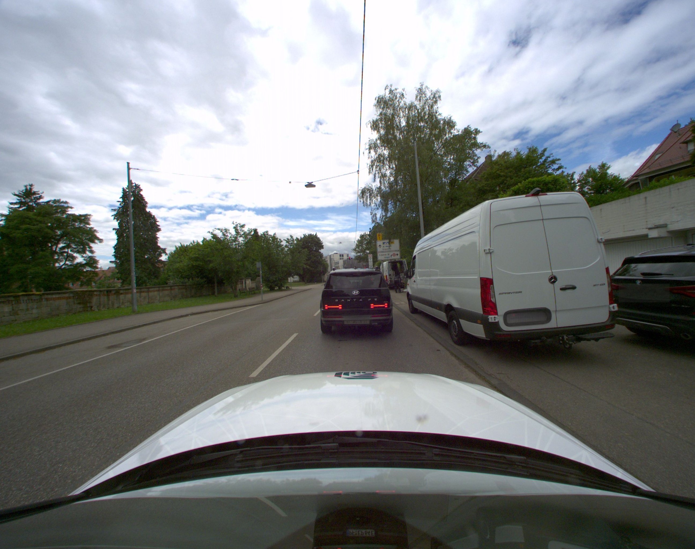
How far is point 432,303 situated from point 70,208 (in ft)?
179

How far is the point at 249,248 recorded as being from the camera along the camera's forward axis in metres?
23.3

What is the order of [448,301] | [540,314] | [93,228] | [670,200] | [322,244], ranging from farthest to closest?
[322,244] → [93,228] → [670,200] → [448,301] → [540,314]

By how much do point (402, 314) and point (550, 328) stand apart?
6032 millimetres

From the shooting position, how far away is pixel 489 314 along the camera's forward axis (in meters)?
3.96

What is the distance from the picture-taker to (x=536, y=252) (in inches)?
156

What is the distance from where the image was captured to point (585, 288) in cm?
393

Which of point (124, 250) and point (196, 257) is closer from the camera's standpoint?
point (196, 257)

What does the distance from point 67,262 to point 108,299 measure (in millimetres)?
39529

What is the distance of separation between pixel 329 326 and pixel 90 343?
7545 mm

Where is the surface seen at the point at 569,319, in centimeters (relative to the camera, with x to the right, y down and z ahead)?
(327, 69, 391)

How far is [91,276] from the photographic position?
44.5m

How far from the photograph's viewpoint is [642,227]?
830cm

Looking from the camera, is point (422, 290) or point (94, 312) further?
point (94, 312)

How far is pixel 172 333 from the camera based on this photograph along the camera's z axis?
8.76 m

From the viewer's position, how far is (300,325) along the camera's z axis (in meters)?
8.06

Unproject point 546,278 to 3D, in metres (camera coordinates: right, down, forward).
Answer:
(2.90, 0.09, 3.89)

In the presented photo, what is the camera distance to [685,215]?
722 centimetres

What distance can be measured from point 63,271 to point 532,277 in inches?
2148

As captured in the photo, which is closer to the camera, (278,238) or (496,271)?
(496,271)

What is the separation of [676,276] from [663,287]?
214mm

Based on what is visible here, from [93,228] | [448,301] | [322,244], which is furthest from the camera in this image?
[322,244]

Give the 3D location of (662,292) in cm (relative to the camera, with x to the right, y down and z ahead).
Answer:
(475, 30, 399)
